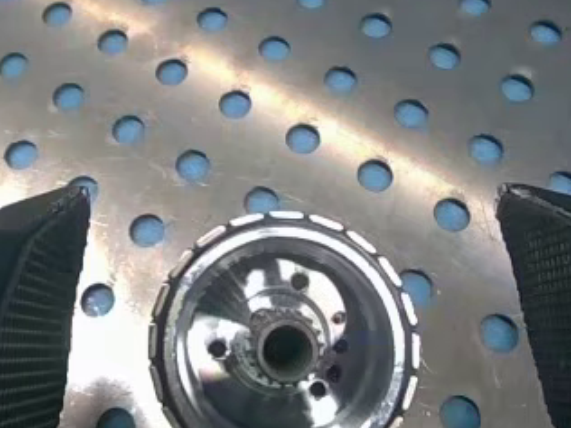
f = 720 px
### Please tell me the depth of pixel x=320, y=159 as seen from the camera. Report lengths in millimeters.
The depth is 150 millimeters.

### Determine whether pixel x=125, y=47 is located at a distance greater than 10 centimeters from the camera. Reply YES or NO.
YES

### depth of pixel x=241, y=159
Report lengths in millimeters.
About 149 millimeters.

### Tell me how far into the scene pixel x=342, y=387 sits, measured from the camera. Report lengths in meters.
Roughly 0.112 meters from the viewpoint.

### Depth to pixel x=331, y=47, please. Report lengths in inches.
I'd say 6.2 inches.

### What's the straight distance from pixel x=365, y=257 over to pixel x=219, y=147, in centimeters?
The distance is about 4.9 centimeters.

